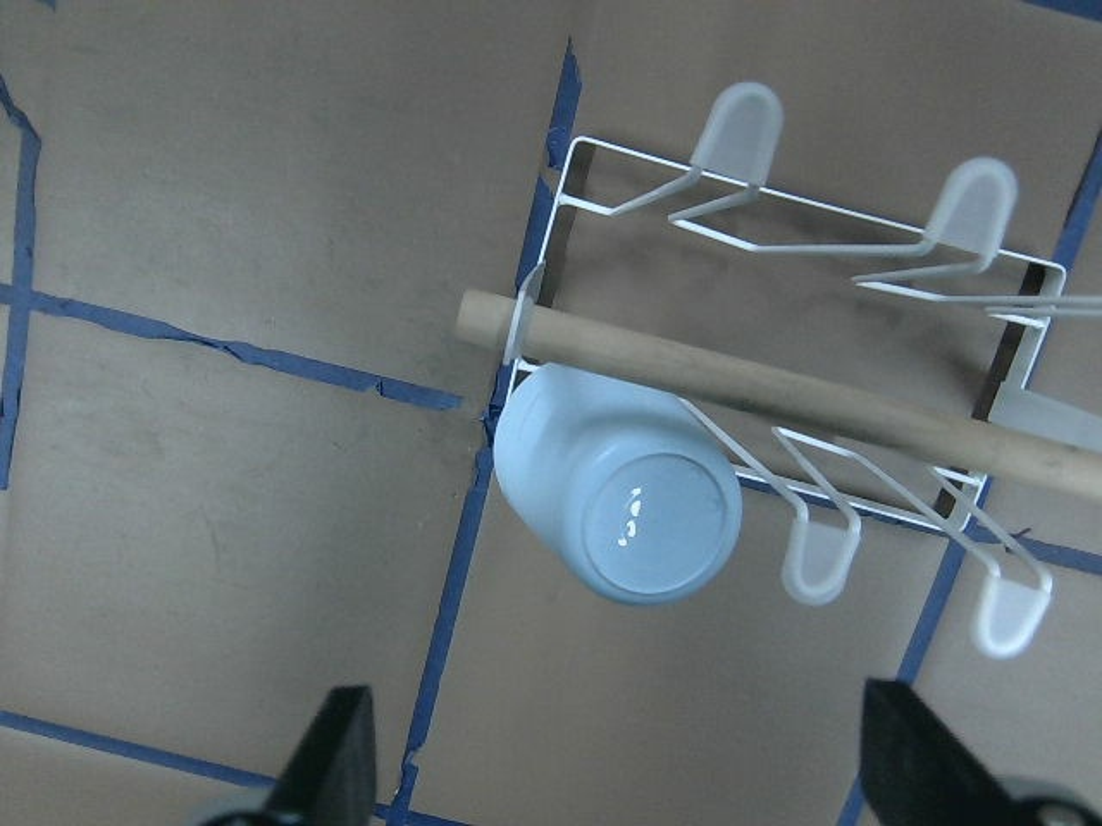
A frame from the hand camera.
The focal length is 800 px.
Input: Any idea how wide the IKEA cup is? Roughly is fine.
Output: ~6 cm
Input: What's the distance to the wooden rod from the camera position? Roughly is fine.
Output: ~21 cm
